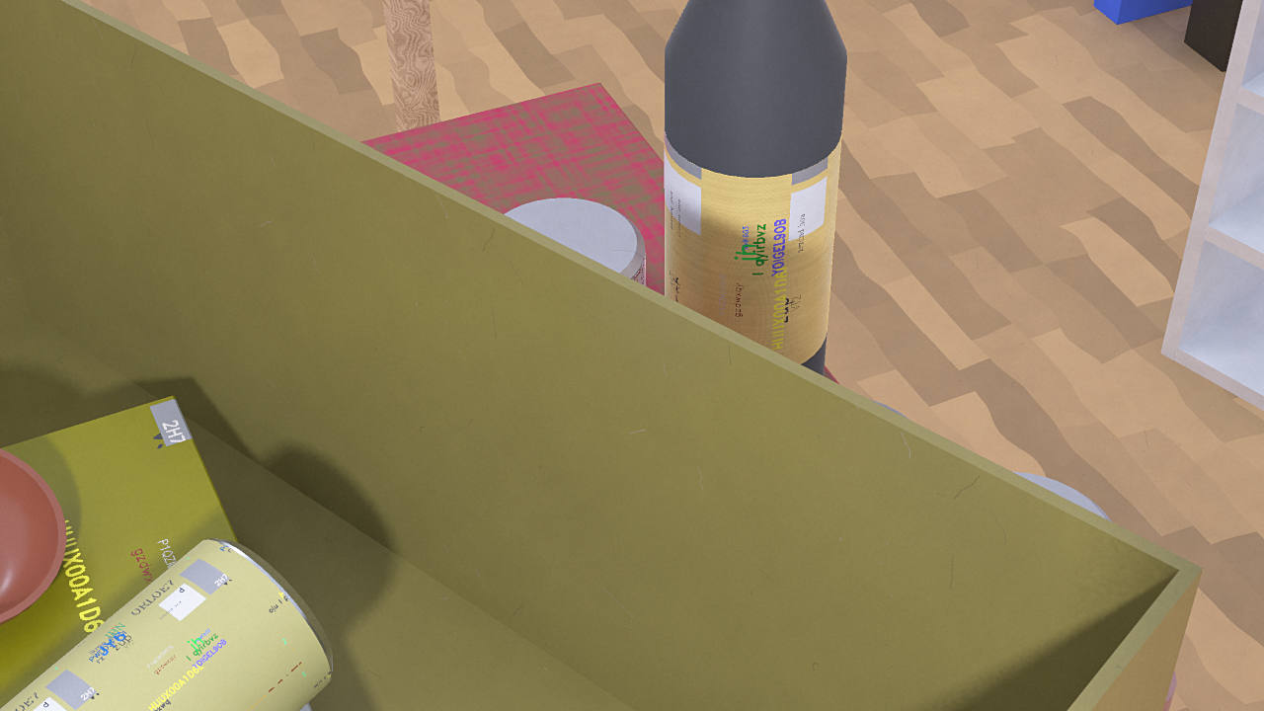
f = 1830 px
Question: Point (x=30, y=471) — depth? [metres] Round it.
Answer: About 0.71m

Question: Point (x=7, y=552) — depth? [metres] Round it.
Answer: About 0.71m

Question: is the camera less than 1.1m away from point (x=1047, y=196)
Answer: No

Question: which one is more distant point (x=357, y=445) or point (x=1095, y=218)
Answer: Point (x=1095, y=218)

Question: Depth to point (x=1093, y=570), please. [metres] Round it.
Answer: About 0.52m

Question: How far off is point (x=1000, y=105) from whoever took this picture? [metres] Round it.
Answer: About 2.33m

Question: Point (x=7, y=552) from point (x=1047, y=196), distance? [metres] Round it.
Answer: About 1.66m

